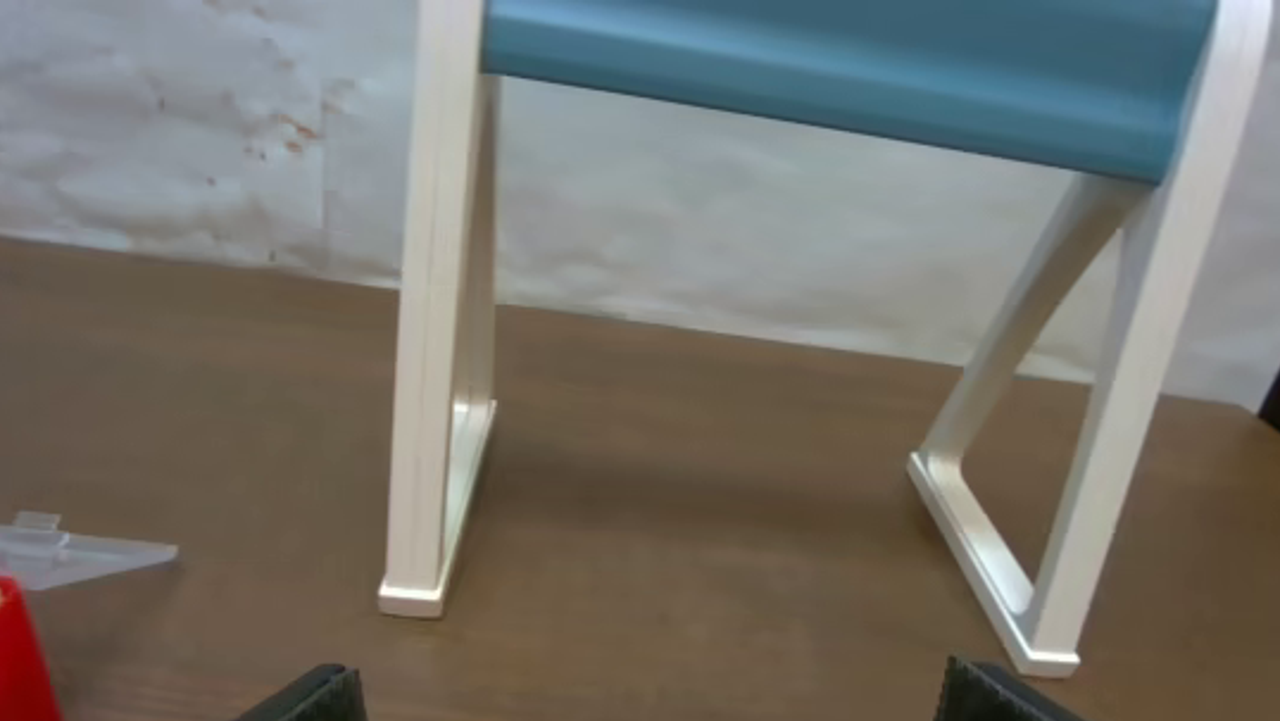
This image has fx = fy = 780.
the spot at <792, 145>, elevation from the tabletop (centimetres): 15.0
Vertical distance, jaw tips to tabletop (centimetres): 17.3
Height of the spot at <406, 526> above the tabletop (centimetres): 3.9
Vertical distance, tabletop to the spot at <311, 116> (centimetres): 11.9
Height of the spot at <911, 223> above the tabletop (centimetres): 10.8
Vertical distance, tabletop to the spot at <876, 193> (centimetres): 12.6
